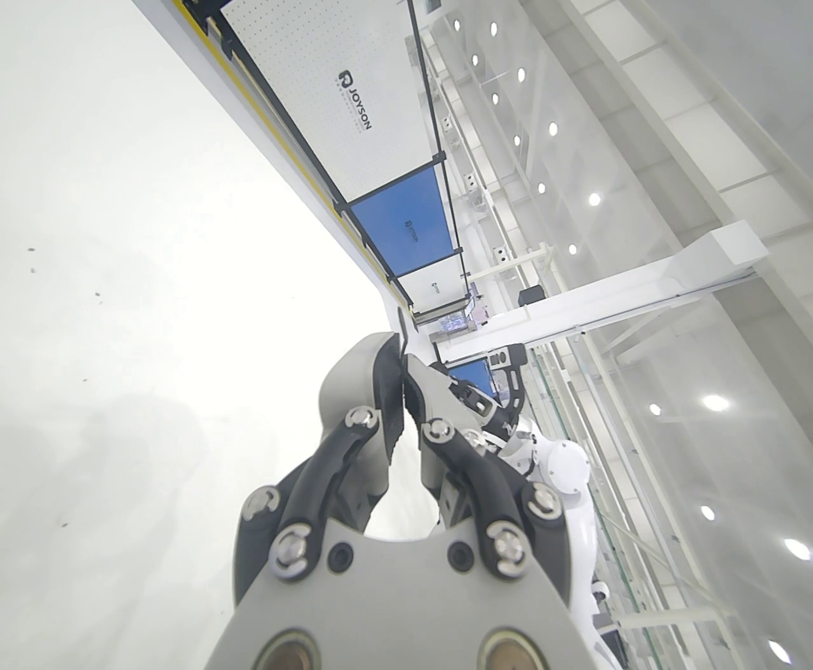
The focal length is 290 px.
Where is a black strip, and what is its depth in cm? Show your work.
Position in the image: (439, 157)
Edge pixels: (350, 207), (445, 154)
Size in the image = sqrt((445 - 350)**2 + (207 - 154)**2) = 109 px
Real size ~ 79.0 cm
Depth = focal length * real size / size in the image = 290 * 79.0 / 109 = 210.2 cm
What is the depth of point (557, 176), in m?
4.122
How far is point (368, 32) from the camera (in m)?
1.383
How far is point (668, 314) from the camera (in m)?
3.294
